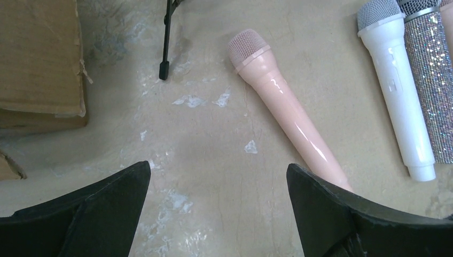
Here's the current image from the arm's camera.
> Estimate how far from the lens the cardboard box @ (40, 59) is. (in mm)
171
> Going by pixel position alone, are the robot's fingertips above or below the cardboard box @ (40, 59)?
below
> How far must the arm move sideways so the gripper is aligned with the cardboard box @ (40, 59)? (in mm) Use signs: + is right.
-135
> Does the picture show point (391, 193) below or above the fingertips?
below
